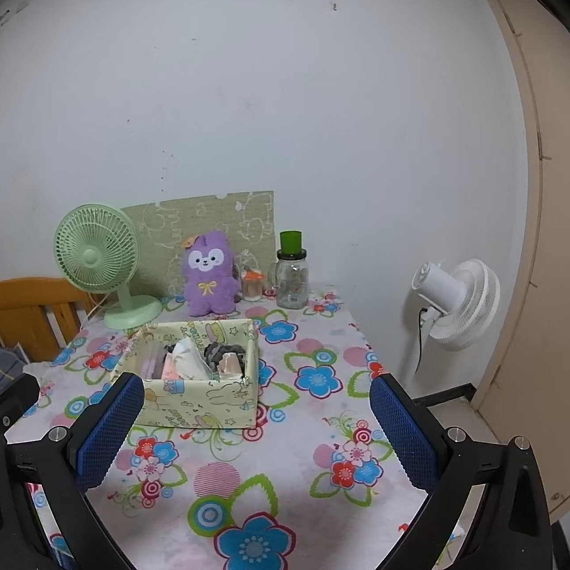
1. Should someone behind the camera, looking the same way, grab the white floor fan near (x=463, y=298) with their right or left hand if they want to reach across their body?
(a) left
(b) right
a
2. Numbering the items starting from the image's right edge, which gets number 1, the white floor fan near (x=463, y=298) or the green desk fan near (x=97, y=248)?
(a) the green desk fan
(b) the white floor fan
b
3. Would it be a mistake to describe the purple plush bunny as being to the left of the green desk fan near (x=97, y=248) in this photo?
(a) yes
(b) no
a
